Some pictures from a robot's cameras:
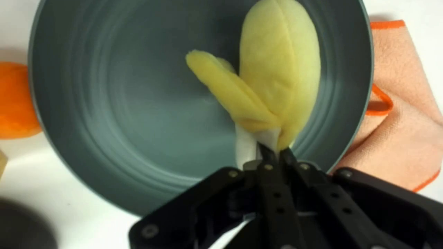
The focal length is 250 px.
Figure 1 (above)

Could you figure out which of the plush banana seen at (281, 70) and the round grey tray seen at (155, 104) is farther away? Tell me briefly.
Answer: My answer is the round grey tray.
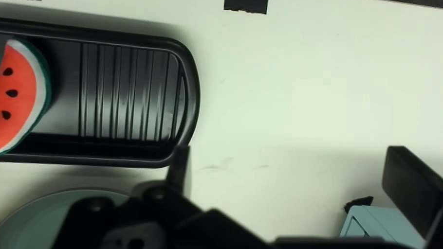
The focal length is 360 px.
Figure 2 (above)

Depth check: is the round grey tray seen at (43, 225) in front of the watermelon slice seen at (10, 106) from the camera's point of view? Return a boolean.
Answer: False
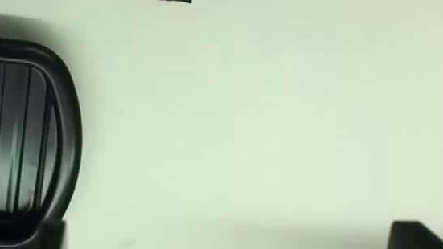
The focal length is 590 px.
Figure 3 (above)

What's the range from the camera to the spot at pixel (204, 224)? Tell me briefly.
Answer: 18.4 inches, roughly.
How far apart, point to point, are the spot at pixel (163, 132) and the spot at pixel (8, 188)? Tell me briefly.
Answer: They're about 4.7 inches apart.
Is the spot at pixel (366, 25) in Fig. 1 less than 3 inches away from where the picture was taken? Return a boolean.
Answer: False
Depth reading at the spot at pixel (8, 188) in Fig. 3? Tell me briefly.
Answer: 15.8 inches.
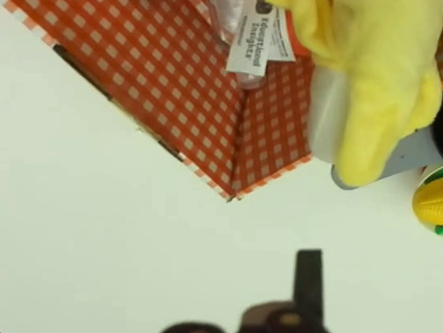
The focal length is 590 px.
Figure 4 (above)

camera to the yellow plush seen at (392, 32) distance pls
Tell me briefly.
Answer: It's 10.0 inches away.
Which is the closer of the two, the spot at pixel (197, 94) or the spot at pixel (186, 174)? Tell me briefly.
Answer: Looks like the spot at pixel (197, 94).
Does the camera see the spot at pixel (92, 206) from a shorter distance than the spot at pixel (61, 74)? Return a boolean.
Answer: False
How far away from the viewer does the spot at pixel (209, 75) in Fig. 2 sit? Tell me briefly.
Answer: Looks like 16.3 inches.
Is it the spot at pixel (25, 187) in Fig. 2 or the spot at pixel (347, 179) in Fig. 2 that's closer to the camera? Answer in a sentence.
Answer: The spot at pixel (25, 187) in Fig. 2 is the nearer one.
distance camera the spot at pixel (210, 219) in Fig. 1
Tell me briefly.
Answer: It's 4.3 inches away.
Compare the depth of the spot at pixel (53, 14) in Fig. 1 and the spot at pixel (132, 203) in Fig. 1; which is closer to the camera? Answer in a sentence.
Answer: The nearer one is the spot at pixel (53, 14) in Fig. 1.
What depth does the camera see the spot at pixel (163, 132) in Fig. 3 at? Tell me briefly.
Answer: That's 17.1 inches.
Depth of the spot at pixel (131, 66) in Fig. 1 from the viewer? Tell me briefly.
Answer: About 7.9 inches.
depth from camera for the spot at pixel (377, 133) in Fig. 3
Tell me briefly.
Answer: About 19.4 inches.
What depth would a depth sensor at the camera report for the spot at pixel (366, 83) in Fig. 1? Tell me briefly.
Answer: It's 7.7 inches away.
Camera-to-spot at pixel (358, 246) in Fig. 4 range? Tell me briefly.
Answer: I'd say 20.8 inches.
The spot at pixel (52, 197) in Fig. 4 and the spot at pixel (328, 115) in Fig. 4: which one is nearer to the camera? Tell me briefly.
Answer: The spot at pixel (328, 115) in Fig. 4, it seems.
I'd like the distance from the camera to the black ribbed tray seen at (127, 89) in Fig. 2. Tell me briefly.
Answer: 15.8 inches, roughly.
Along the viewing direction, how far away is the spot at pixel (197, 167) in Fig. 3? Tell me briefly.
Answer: Around 17.7 inches.
